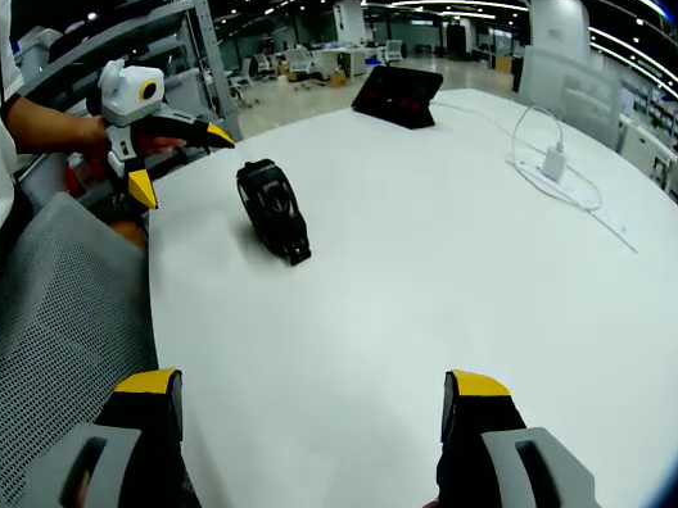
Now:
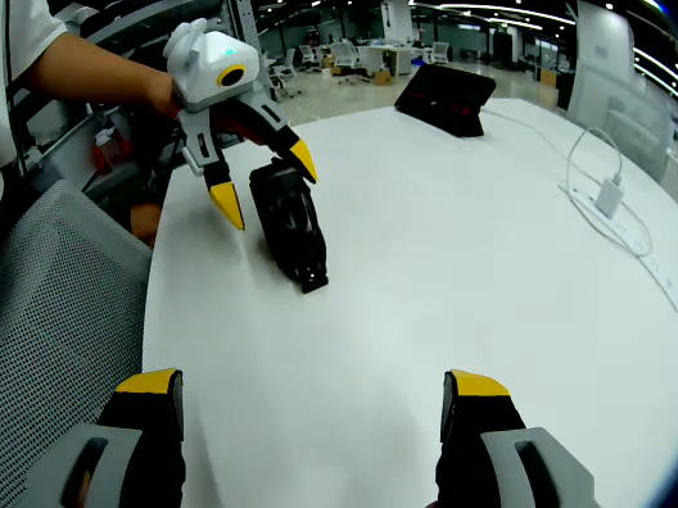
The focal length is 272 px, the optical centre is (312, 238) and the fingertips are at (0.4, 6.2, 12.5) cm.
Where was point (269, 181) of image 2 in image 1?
[254, 176]
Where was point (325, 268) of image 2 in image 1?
[307, 243]
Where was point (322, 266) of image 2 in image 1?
[304, 241]
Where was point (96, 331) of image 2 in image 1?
[106, 329]
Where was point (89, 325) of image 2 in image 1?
[96, 323]
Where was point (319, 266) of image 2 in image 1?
[302, 241]
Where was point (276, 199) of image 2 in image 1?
[263, 187]
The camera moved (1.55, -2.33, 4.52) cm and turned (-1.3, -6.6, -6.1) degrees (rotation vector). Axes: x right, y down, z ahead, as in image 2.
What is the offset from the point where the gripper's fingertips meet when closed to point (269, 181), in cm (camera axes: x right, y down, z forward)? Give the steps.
Match in image 1: (254, 176)
Lens distortion: small
With the camera's turn undone = (254, 176) rotated by (1.3, 6.6, 6.1) degrees = (293, 166)
Disparity in x = 293 − 269 = 24 px
Pixels from centre = 293 − 312 = -19 px
Depth = (focal length × move right − pixels from centre × move ahead) ÷ disparity = (272 × 1.55 − (-19) × 4.52) ÷ 24 = (421.6 − (-85.88)) ÷ 24 = 507.48 ÷ 24 = 21.1 cm
Right of the camera ≈ -3.5 cm
Down from the camera ≈ -4.6 cm
Offset = (right, down, depth) − fingertips = (-3.5, -4.6, 21.1) − (0.4, 6.2, 12.5) = (-3.9, -10.8, 8.6) cm
Between the fingers? no
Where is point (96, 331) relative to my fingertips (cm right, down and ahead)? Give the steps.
Match in image 1: (106, 329)
Lens distortion: too large to triangulate
Depth by eye ≈ 19.4 cm
Right of the camera ≈ -21.2 cm
Down from the camera ≈ 9.2 cm
Offset = (right, down, depth) − fingertips = (-21.2, 9.2, 19.4) − (0.4, 6.2, 12.5) = (-21.6, 3.0, 6.9) cm
Between the fingers? no
